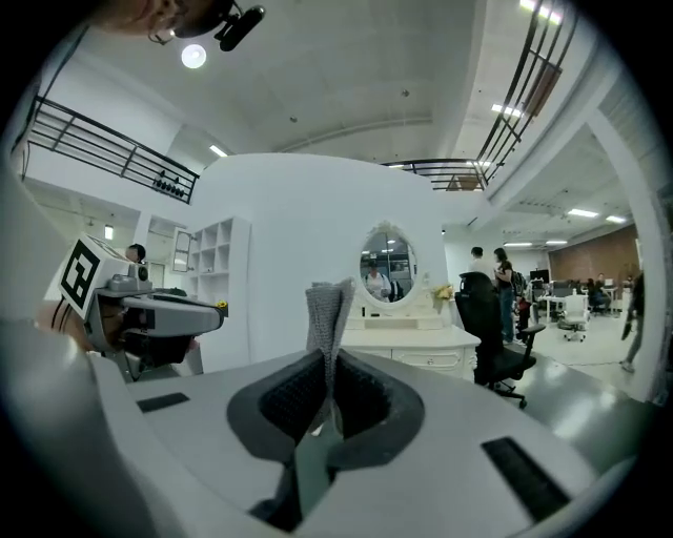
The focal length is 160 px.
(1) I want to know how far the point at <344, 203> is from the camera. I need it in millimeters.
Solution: About 1431mm from the camera.
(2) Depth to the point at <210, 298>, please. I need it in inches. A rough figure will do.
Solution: About 66in.
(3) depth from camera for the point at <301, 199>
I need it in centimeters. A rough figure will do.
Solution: Looks like 158cm.
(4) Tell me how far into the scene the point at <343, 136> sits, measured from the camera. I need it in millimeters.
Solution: Looks like 4169mm.
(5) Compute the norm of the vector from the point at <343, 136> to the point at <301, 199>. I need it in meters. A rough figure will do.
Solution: It's about 4.47m.
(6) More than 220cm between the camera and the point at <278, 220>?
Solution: No
